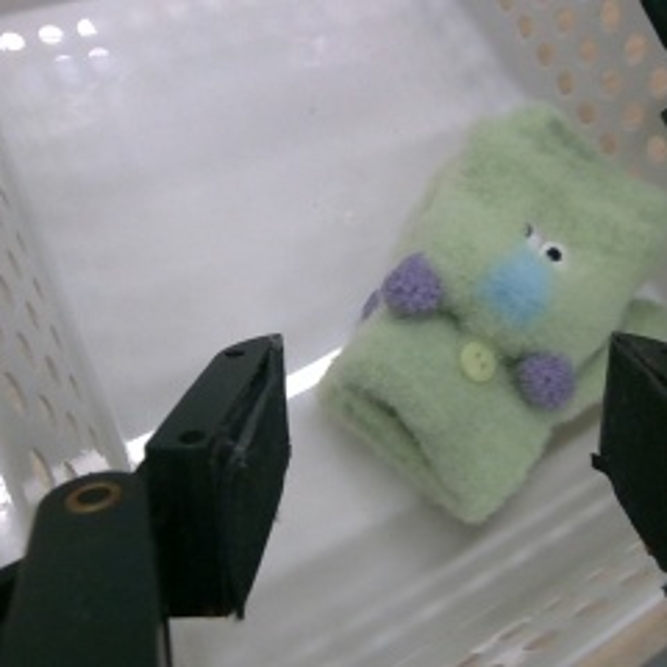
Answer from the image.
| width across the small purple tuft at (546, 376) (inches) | 0.6 |
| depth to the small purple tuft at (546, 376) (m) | 0.163 |
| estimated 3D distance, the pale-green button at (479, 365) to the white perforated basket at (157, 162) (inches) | 5.3 |
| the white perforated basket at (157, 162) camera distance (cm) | 20.9 |
